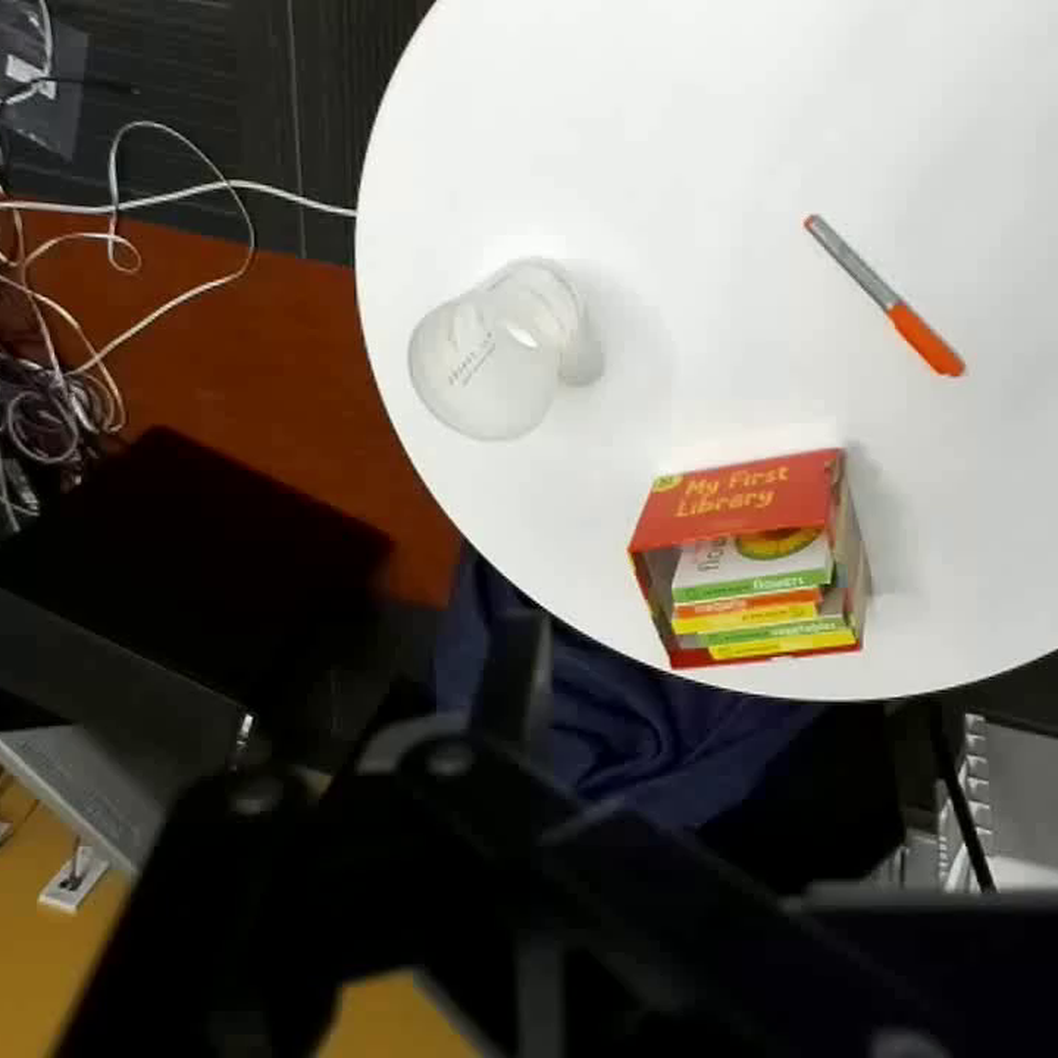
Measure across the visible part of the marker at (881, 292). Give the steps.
Physical size ≈ 14.0 cm
Endpoints: (810, 215), (958, 377)
Apparent size = sqrt((958 - 810)^2 + (377 - 215)^2) = 219 px
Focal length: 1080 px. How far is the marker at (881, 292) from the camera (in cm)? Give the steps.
Depth = focal length * physical size / apparent size = 1080 * 14.0 / 219 = 69.0 cm
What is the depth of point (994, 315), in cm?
66.6
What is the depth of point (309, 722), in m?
2.225
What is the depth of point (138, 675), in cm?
155.2
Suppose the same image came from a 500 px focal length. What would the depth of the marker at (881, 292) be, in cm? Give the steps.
Depth = focal length * physical size / apparent size = 500 * 14.0 / 219 = 32.0 cm
